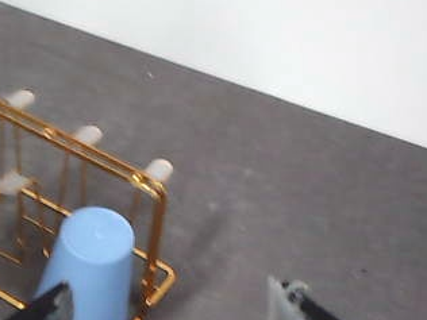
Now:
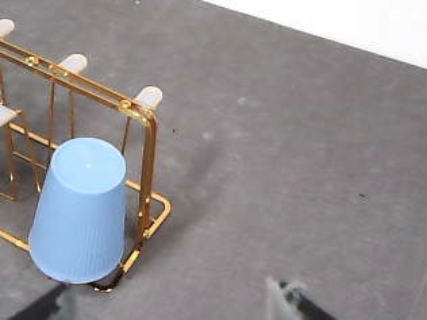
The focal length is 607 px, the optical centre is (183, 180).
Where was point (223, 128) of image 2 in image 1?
[229, 200]
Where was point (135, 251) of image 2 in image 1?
[137, 319]
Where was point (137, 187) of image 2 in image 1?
[143, 255]
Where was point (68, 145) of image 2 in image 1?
[79, 213]
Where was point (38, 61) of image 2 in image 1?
[54, 132]
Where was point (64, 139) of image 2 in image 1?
[74, 206]
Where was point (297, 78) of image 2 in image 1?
[302, 153]
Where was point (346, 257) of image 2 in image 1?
out of view
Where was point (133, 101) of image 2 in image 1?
[143, 173]
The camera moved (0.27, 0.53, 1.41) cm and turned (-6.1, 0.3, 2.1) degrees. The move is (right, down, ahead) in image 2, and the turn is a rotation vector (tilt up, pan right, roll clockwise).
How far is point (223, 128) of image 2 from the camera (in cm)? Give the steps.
Match in image 1: (229, 200)
Lens distortion: small
Without the rotation = (229, 200) rotated by (6.1, -0.3, -2.1) degrees = (225, 134)
Parallax in y = 134 − 128 = 6 px, too small to triangulate
Depth ≈ 71.6 cm
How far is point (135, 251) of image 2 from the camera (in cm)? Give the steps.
Match in image 1: (137, 319)
Lens distortion: small
Without the rotation = (137, 319) rotated by (6.1, -0.3, -2.1) degrees = (139, 254)
Parallax in x = 139 − 135 = 4 px, too small to triangulate
Depth ≈ 57.9 cm
